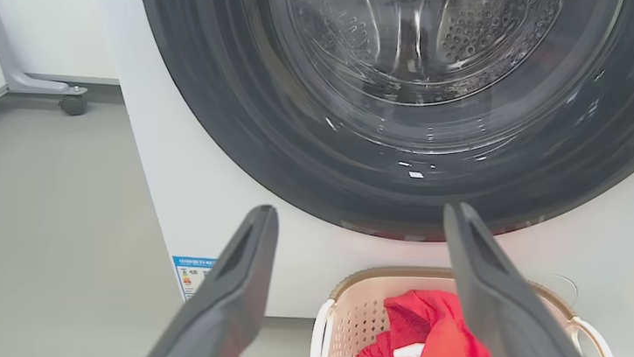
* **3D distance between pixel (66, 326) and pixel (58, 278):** 7.7 cm.
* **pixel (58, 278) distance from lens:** 58.9 cm.
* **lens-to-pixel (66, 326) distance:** 54.1 cm.
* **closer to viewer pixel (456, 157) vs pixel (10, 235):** Pixel (456, 157).
